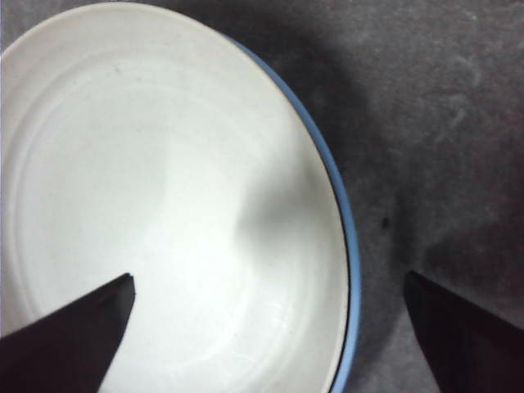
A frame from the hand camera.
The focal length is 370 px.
Robot: what's my move to the white plate near [156, 205] in my own frame, on all axes? Reply in plain English.
The arm brings its fingertips to the white plate near [156, 205] by translating the gripper 5.3 cm to the left, 0.5 cm up and 5.4 cm forward.

